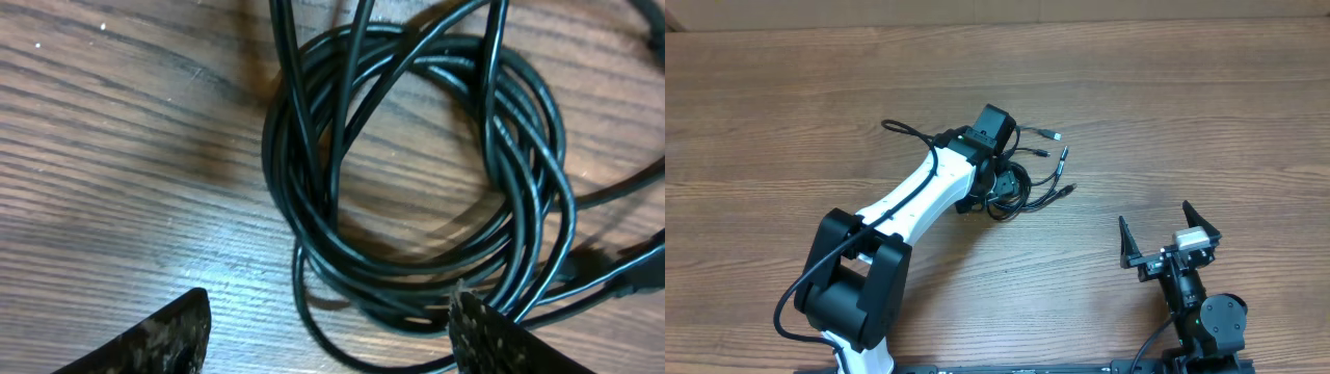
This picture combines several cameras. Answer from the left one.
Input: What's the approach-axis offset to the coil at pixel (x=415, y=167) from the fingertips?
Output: Close to 50 millimeters.
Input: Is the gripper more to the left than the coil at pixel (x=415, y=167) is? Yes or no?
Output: Yes
